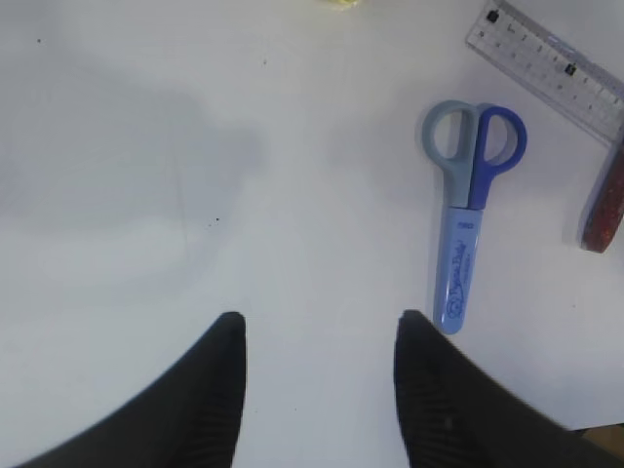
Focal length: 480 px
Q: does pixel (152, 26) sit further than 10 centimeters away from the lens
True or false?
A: true
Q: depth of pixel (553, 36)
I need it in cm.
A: approx. 25.6 centimeters
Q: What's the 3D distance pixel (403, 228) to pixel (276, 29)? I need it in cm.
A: approx. 12.0 centimeters
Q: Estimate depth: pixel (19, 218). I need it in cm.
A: approx. 22.6 centimeters
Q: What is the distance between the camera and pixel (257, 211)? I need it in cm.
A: approx. 24.3 centimeters
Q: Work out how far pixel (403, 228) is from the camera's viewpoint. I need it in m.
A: approx. 0.256 meters
